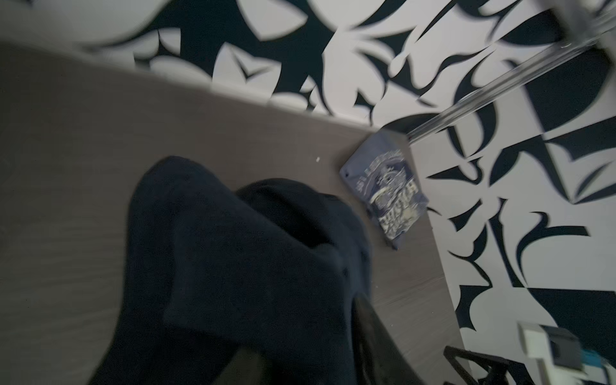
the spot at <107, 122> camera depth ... 321mm.
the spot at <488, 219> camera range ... 599mm.
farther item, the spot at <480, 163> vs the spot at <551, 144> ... The spot at <480, 163>.
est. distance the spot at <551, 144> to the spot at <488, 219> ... 215mm.
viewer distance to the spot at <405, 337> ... 484mm.
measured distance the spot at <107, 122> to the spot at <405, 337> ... 676mm.
